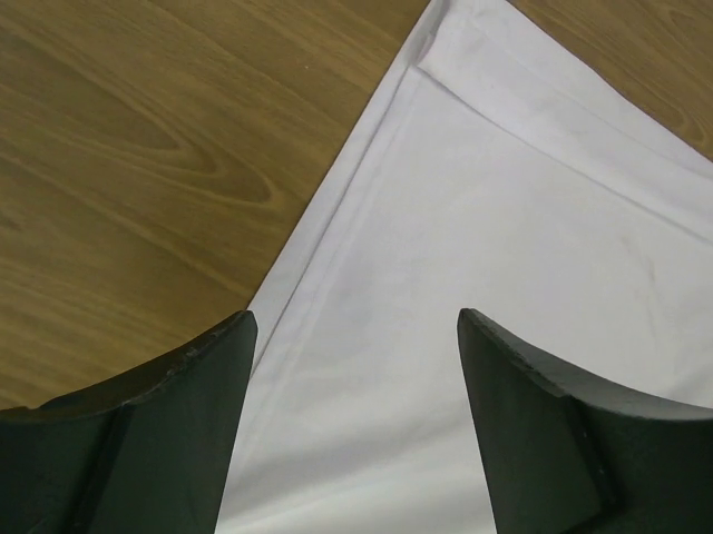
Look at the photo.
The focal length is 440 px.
Along where the gripper points, the separation between its tips and the cloth near (498, 186) is 14.8 cm.
To line the gripper up with the cloth near (498, 186), it needs to move 9.7 cm to the right.
